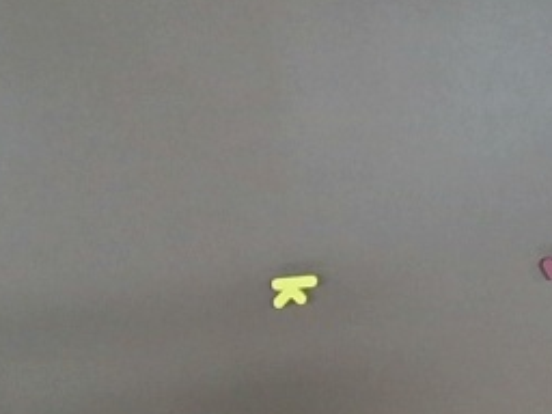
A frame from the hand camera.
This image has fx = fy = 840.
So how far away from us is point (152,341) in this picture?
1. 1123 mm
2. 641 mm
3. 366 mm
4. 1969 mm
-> 2. 641 mm
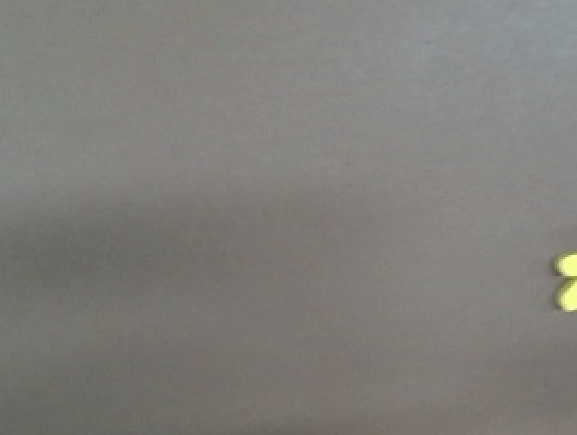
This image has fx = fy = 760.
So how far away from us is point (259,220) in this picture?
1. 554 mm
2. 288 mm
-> 2. 288 mm
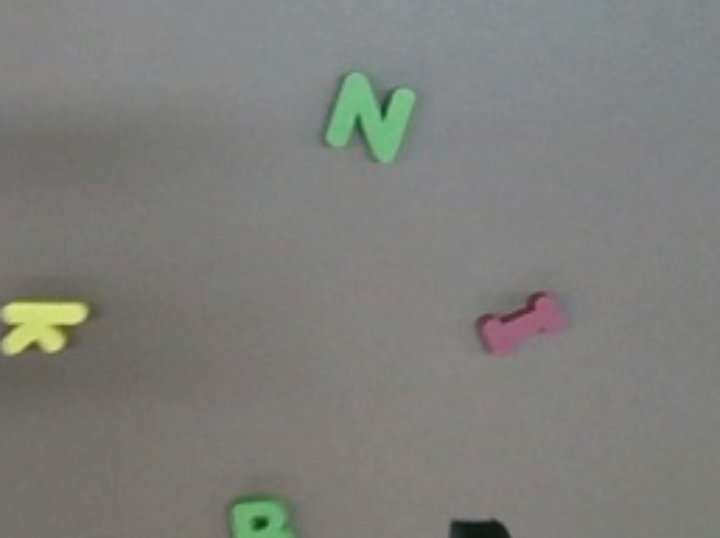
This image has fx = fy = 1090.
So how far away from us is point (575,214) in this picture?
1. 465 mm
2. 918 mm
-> 1. 465 mm
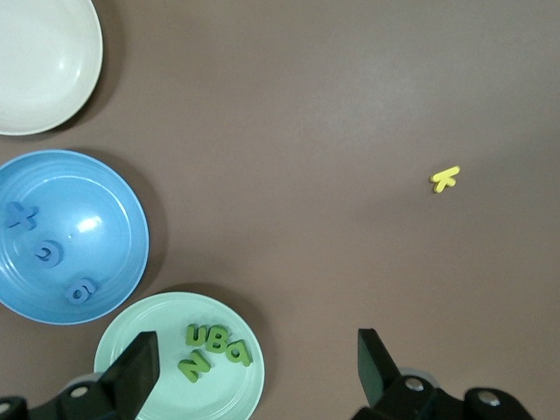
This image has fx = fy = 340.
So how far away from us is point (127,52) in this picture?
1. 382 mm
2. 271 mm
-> 1. 382 mm
